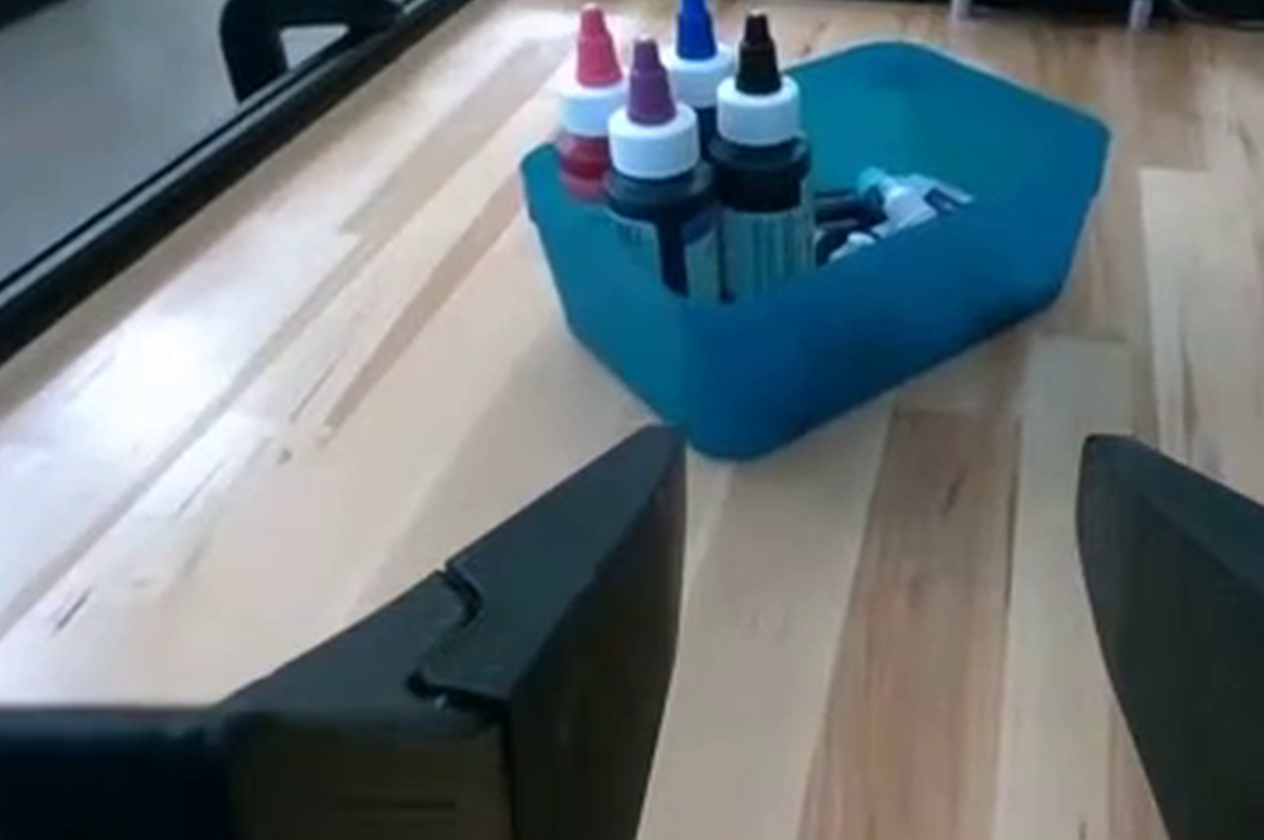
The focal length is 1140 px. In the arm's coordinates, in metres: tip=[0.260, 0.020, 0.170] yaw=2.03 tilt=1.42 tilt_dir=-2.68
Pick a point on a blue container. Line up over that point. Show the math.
Blue container: pixel (747, 369)
Spot straight below the gripper: below the image
Error right in the image: about -0.026 m
Error up in the image: about 0.198 m
Image right, in the arm's axes = (cos(yaw), sin(yaw)) = (cos(2.03), sin(2.03)) = (-0.443, 0.896)
Image up, in the arm's axes = (-sin(yaw), cos(yaw)) = (-0.896, -0.443)
Move = error right * image right + error up * image up = -0.026 * (-0.443, 0.896) + 0.198 * (-0.896, -0.443) = (-0.166, -0.111) m
New position = tip + move = (0.260, 0.020) + (-0.166, -0.111) = (0.094, -0.091) m
Distance to move = sqrt((-0.166)^2 + (-0.111)^2) = 0.200 m
Already lined up (within 0.02 m)? 0.200 >= 0.02, so no
